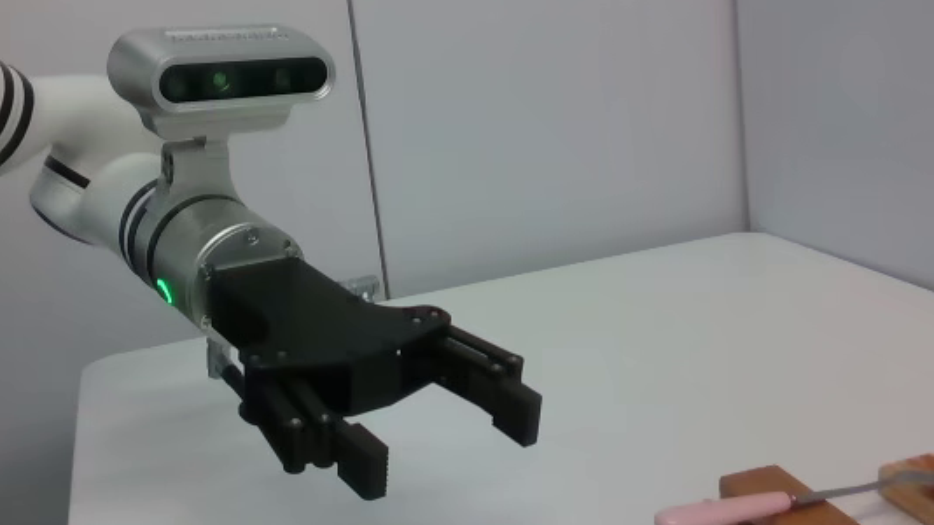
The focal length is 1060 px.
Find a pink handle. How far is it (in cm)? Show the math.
Position in the image: (710, 513)
Edges: (656, 523), (791, 501)
Size in the image = √((791 − 656)² + (523 − 501)²) = 137 px
True size ≈ 5.6 cm
Distance = focal length × true size / size in the image = 1060 × 5.6 / 137 = 43.3 cm
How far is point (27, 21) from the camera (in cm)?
82.4
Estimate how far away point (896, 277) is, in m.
0.794
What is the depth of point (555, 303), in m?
0.832
